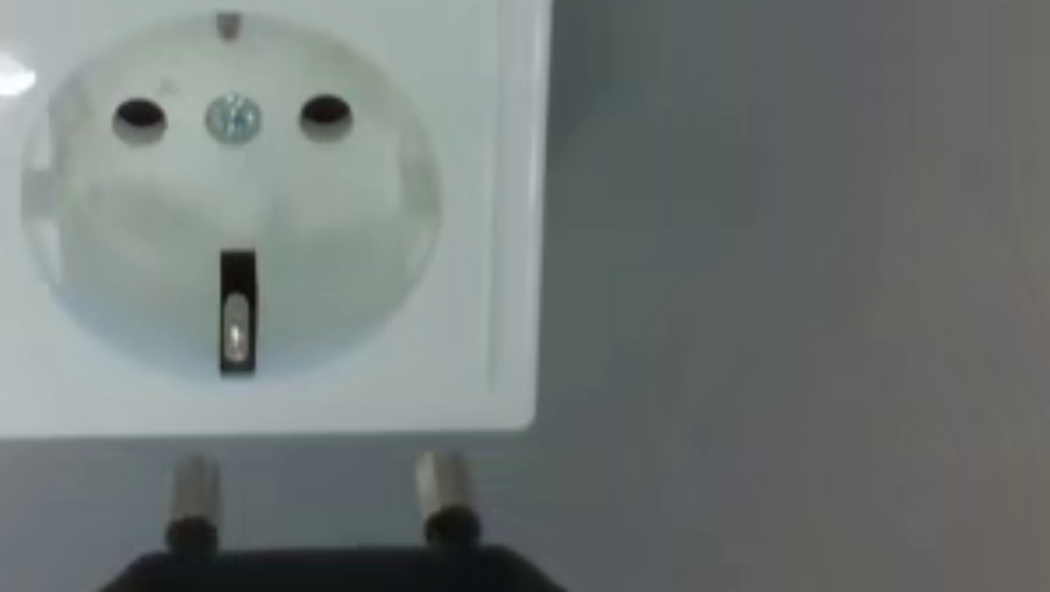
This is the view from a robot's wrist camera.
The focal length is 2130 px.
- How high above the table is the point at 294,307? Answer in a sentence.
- Measured up from the table, the point at 294,307 is at 1.7 in.
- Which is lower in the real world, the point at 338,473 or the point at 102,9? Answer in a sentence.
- Of the point at 338,473 and the point at 102,9, the point at 338,473 is lower.
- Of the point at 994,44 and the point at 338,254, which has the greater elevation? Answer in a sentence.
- Of the point at 994,44 and the point at 338,254, the point at 338,254 is higher.
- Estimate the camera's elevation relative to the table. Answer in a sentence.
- The lens's height over the table is 9.0 in.
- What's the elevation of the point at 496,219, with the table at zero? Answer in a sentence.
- The point at 496,219 is 2.0 in above the table.
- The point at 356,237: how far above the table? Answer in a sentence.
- Measured up from the table, the point at 356,237 is at 1.6 in.
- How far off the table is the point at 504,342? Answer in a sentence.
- The point at 504,342 is 2.0 in above the table.
